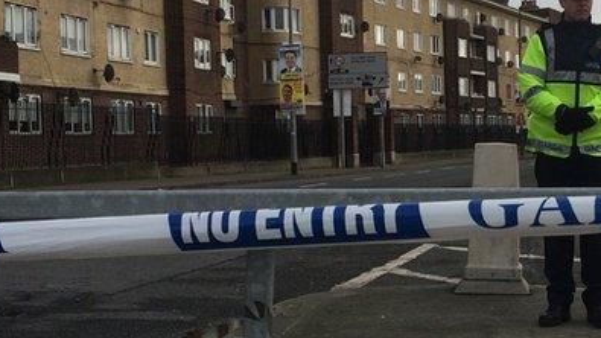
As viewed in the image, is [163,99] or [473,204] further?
[163,99]

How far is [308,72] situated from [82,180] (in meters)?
23.6

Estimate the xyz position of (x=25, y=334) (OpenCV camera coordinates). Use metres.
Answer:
(-1.72, 1.03, 6.71)

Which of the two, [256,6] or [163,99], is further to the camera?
[256,6]

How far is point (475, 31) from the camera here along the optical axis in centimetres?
7269

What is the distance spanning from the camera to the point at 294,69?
36.1 metres

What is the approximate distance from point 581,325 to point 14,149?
26.7 metres

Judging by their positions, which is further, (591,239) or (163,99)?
(163,99)

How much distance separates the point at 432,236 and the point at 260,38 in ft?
167

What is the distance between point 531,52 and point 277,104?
155 feet

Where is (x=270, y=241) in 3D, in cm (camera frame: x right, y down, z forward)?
(-6, 15, 222)

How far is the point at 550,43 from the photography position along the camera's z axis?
5932 mm

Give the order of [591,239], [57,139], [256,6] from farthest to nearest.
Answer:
[256,6] > [57,139] > [591,239]

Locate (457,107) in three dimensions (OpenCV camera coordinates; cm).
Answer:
(1114, -436, 7081)

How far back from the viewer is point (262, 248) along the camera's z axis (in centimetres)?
228

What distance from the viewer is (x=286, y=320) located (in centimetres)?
647

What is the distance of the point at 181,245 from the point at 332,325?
4.05 m

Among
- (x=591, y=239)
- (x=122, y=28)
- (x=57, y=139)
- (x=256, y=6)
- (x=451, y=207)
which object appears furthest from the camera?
(x=256, y=6)

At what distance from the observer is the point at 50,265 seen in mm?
10599

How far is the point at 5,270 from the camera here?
10.0 meters

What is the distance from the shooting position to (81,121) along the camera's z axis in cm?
3399

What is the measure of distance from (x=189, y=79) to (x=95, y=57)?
18.8 feet

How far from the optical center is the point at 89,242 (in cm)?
231
